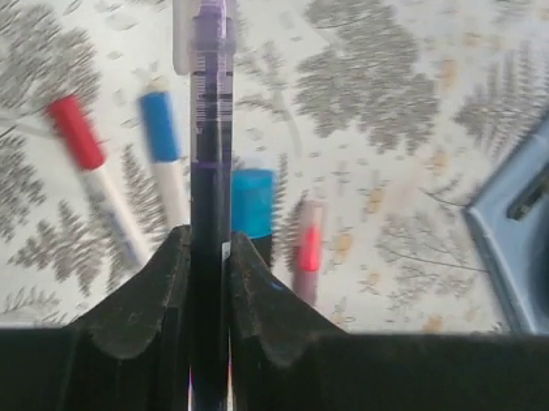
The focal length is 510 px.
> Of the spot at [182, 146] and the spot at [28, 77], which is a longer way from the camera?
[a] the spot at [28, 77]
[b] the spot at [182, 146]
b
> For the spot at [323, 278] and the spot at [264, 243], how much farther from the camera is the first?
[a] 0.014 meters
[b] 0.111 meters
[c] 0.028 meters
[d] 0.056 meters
d
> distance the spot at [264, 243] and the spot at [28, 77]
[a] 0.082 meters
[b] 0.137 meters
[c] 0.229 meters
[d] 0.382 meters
b
